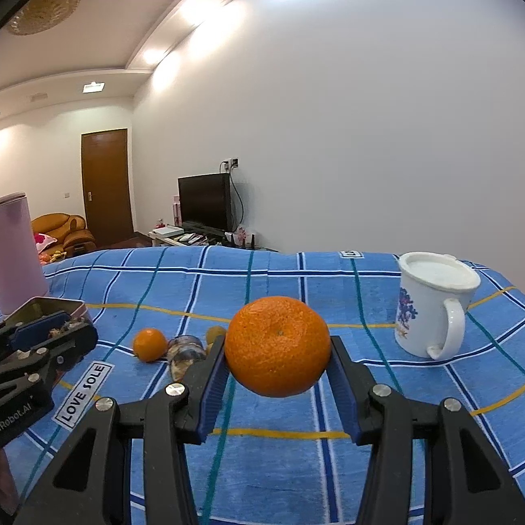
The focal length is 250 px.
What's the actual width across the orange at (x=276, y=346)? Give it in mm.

Around 44 millimeters, I'd say.

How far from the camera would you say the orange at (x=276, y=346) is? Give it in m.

Approximately 0.093 meters.

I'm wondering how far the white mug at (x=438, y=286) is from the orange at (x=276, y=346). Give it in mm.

I'd say 181 millimeters.

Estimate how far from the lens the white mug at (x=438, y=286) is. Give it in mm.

Looks like 194 millimeters.

